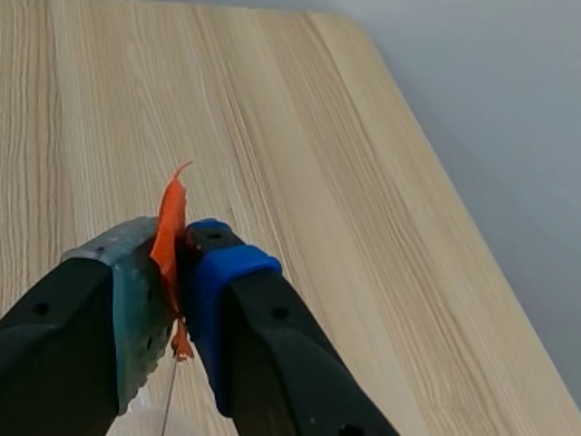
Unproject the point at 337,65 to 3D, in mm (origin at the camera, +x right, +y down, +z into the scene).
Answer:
(56, -184, 741)

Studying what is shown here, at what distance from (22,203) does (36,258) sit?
5.7cm

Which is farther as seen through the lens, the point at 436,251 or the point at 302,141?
the point at 302,141

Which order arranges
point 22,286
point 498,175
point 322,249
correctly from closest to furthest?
point 22,286
point 322,249
point 498,175

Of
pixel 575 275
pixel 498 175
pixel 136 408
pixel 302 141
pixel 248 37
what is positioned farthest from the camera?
pixel 575 275

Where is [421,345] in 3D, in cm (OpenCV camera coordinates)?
(11.0, 10.9, 52.5)

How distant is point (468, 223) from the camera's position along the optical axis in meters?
0.635

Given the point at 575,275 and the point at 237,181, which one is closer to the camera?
the point at 237,181

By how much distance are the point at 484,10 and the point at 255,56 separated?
28.9 cm

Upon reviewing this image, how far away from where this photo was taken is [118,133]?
573mm

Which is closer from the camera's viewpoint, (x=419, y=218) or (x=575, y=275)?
(x=419, y=218)

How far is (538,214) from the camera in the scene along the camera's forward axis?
0.927 m

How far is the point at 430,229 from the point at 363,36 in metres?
0.310

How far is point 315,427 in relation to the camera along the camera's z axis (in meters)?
0.067

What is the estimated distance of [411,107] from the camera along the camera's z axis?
87.8cm

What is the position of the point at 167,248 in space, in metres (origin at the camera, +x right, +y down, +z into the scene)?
(-0.025, 0.006, 0.119)

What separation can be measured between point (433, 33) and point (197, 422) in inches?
23.27

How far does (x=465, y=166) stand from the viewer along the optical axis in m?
0.915

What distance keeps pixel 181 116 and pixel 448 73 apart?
0.397 meters

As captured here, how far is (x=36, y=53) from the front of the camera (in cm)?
60.7

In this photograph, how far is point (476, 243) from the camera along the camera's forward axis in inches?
24.42

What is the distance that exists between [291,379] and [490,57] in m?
0.798

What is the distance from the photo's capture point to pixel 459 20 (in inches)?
30.67
